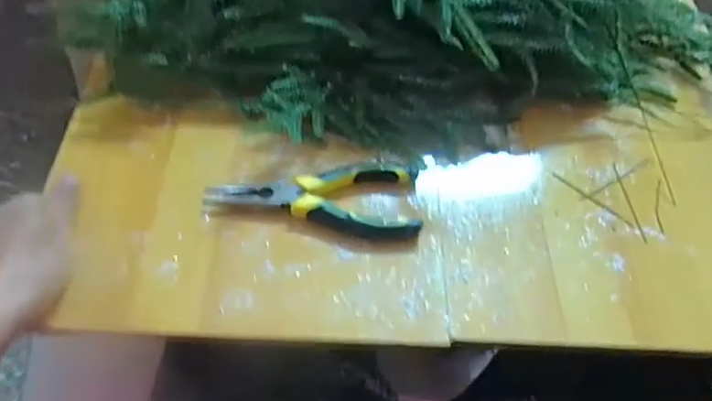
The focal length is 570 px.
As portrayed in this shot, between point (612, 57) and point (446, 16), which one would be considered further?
point (612, 57)

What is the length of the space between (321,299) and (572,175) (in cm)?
23.2

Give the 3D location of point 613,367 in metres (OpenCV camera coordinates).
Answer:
(0.197, 0.128, 0.436)

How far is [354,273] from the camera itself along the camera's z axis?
15.84 inches

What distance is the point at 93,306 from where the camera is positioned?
1.222 feet

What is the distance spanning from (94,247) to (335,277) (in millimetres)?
170

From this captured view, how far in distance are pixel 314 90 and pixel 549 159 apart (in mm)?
202

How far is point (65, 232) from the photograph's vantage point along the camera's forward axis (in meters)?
0.397

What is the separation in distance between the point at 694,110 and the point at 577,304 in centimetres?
25.1

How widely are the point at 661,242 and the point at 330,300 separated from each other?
25.9cm

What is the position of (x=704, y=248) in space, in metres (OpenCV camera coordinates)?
(0.267, 0.037, 0.437)

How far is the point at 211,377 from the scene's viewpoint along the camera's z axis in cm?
40.6

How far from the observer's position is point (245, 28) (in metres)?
0.451

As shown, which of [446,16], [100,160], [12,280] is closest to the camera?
[12,280]

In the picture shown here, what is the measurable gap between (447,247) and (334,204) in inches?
3.49

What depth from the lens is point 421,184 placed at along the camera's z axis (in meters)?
0.452

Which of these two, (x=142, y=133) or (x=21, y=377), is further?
(x=21, y=377)

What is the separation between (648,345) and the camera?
15.55 inches

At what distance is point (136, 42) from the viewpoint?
0.452 m

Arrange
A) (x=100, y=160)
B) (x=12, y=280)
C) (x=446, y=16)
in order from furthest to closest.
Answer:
(x=100, y=160) > (x=446, y=16) > (x=12, y=280)

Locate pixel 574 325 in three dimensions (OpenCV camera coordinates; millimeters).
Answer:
(151, 86, 394)

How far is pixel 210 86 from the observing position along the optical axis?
46.7cm

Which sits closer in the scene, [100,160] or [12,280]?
[12,280]
